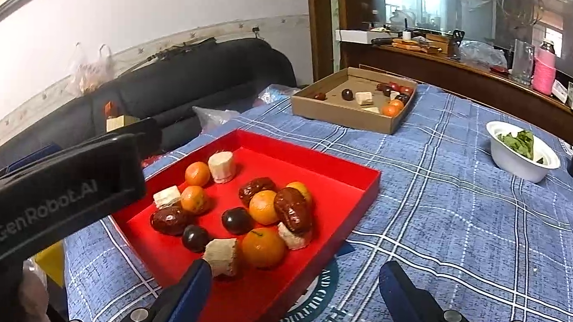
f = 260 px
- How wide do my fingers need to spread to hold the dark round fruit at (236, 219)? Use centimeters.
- I'd say 2.9 centimeters.
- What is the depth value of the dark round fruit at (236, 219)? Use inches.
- The camera is 9.8 inches from the dark round fruit at (236, 219).
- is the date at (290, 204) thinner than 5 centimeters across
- Yes.
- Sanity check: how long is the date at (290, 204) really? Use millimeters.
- Maybe 46 millimeters.
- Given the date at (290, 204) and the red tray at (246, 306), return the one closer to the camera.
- The red tray.
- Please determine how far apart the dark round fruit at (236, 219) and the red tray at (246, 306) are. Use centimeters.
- About 8.9 centimeters, straight-line.
